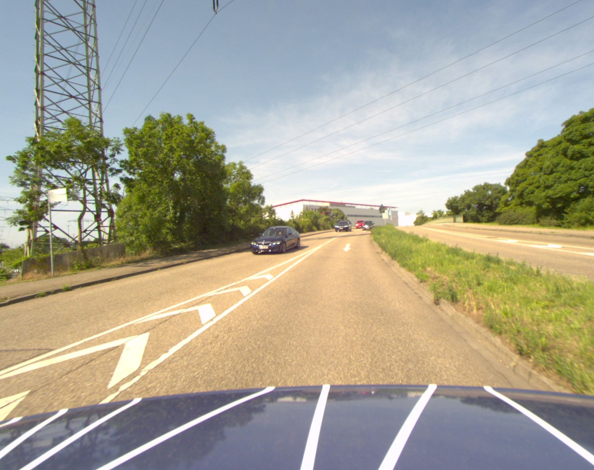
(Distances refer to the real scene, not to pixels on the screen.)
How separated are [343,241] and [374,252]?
7698 millimetres

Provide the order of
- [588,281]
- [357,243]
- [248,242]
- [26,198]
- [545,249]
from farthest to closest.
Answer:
1. [248,242]
2. [357,243]
3. [26,198]
4. [545,249]
5. [588,281]

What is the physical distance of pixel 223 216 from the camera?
2675 cm

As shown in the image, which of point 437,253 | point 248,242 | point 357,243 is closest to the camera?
point 437,253

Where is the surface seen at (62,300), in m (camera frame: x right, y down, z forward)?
(-6.19, 1.74, 9.11)

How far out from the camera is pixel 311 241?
26.7 m

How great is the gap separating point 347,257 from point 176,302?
8.06 meters

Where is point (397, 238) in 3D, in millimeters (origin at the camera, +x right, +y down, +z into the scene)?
(5588, 185, 16819)

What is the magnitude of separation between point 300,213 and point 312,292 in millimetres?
69835

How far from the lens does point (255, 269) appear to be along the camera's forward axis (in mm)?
12699

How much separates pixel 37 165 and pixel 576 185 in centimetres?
3356

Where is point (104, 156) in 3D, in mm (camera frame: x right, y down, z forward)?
(-8395, -3454, 14751)

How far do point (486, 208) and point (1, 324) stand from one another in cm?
5215

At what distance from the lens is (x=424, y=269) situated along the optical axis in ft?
27.0

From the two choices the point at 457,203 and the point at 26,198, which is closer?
the point at 26,198

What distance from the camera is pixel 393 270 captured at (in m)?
10.0

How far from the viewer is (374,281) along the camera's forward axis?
8.63 meters

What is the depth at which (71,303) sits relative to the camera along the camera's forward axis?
870 centimetres

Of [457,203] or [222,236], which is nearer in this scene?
[222,236]

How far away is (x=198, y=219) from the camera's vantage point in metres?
21.1

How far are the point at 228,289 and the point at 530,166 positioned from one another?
37234 mm

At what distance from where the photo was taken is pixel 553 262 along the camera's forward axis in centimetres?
857
